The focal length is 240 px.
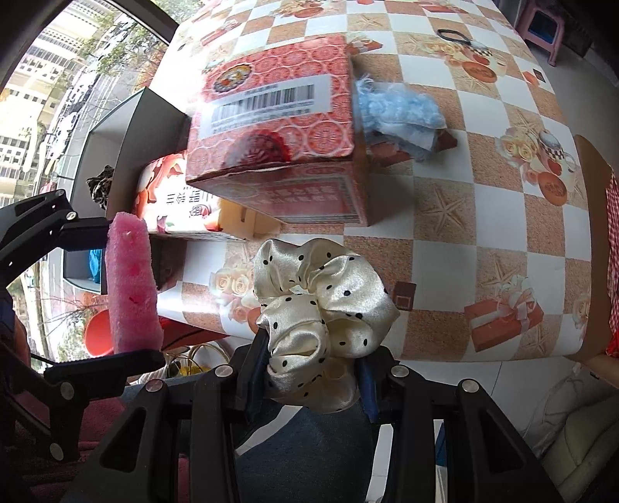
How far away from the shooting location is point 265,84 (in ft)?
0.270

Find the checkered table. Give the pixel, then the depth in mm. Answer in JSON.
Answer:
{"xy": [484, 217], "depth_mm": 187}

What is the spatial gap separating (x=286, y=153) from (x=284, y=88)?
33mm

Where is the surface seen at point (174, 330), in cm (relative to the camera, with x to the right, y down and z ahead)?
(-38.3, 18.3, 56.6)

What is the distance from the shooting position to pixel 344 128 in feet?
0.243

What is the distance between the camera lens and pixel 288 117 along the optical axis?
0.260 ft

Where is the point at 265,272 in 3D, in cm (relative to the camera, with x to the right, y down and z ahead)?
(-2.2, 0.4, 10.9)

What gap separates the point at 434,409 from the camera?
6.1cm

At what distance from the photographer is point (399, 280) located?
0.208m

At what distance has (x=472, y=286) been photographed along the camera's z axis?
0.188m

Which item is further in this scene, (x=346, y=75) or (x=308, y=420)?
(x=308, y=420)

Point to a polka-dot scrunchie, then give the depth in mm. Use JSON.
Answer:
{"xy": [323, 321], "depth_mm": 83}

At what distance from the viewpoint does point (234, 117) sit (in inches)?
3.38

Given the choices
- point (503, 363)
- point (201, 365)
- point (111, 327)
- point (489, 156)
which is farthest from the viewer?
point (201, 365)

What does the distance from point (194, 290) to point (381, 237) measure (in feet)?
0.733

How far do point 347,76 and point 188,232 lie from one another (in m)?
0.193

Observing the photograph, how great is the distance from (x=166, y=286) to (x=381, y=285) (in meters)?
0.302

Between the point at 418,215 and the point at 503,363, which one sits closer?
the point at 418,215

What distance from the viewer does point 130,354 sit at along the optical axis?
0.069 m
